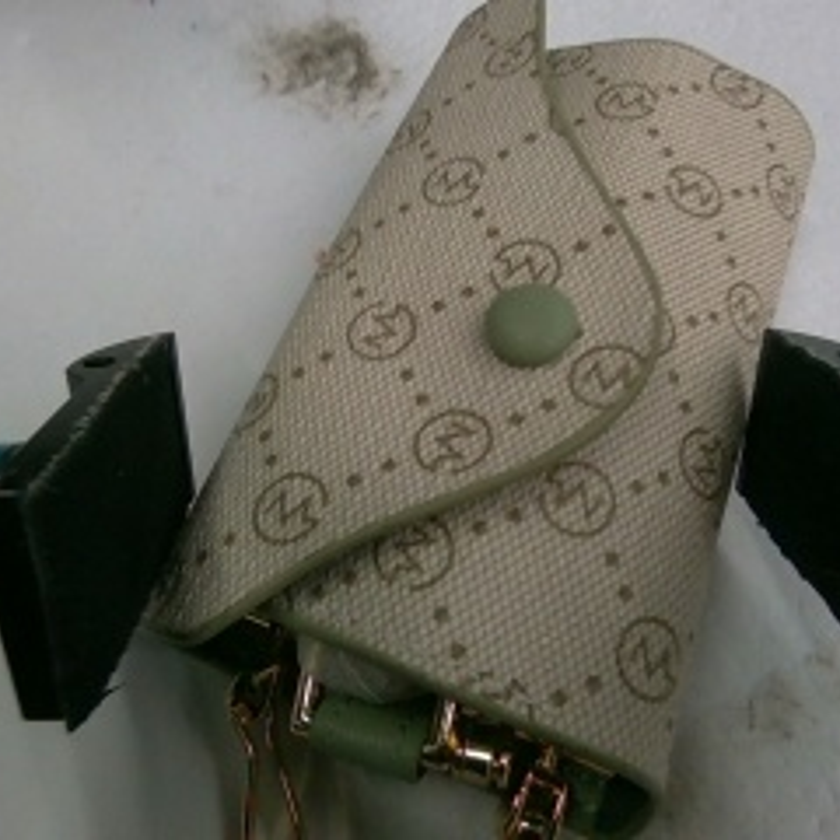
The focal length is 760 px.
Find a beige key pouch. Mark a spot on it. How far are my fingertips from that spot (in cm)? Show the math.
Where the fingertips would meet: at (465, 463), depth ≈ 11.2 cm
Beige key pouch: at (453, 516), depth ≈ 7.7 cm
Ahead = object depth - fingertip depth = 7.7 - 11.2 = -3.5 cm
Right of the fingertips ≈ -0.4 cm
Down from the fingertips ≈ 0.3 cm
Distance = √(ahead² + right² + down²) = √((-3.5)² + (-0.4)² + 0.3²) = 3.5 cm
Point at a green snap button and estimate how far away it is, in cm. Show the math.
Pixel: (533, 323)
Edges: (498, 355), (563, 290)
Span in pixels = √((563 - 498)² + (355 - 290)²) = 92 px
True span ≈ 1.0 cm
Distance from the camera = focal length × true span / span in pixels = 760 × 1.0 / 92 = 8.3 cm
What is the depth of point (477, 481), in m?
0.076
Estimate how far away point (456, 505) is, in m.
0.076
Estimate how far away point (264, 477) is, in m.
0.083
